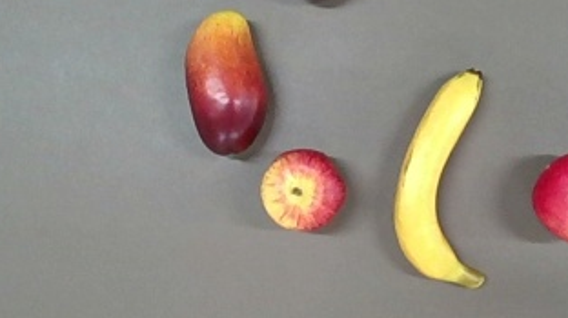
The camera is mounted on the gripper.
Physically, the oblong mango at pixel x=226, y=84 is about 0.119 m in length.
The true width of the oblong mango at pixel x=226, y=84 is 0.068 m.
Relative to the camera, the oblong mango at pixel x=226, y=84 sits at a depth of 0.588 m.
